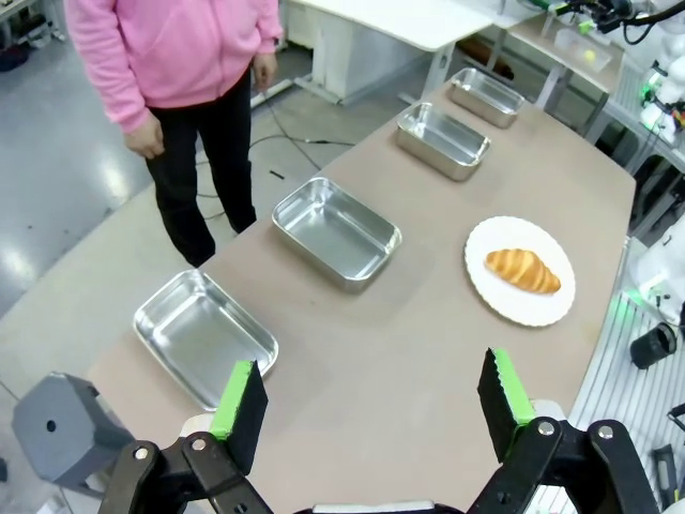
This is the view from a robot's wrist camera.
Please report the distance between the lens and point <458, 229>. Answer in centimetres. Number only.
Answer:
68.3
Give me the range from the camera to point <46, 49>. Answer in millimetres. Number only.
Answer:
2571
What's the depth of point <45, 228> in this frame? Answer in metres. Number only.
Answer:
1.572
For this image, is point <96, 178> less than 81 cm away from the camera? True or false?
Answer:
False.
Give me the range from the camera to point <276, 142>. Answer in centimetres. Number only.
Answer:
202.2
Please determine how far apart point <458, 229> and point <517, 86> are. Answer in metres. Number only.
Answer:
2.758
